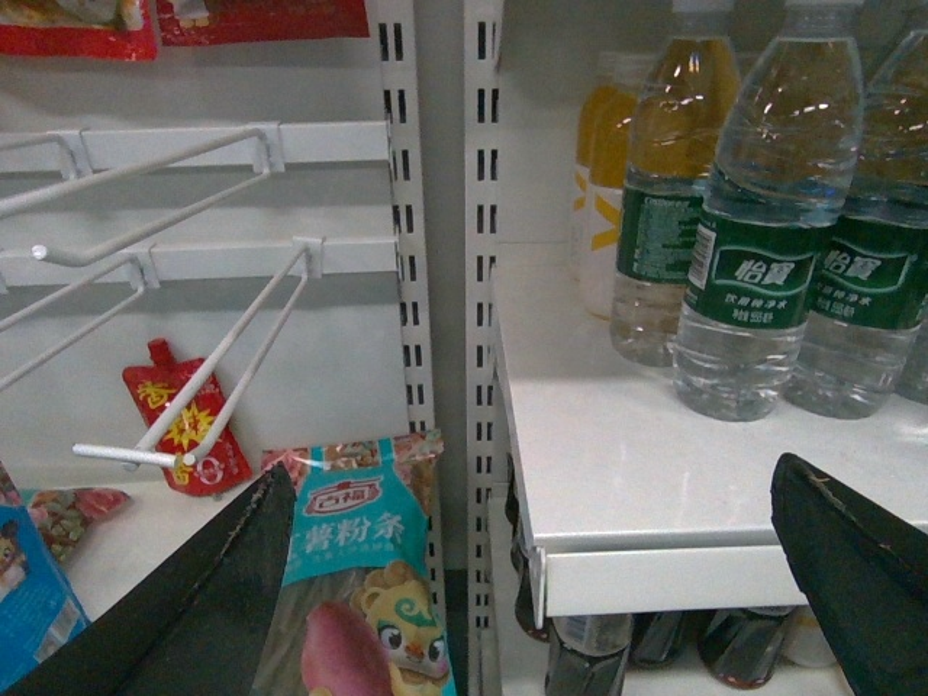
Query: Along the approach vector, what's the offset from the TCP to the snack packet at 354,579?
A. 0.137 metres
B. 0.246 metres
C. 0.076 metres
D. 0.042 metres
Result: B
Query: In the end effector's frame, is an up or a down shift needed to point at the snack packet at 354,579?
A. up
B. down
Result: B
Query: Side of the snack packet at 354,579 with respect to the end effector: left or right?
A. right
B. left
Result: B
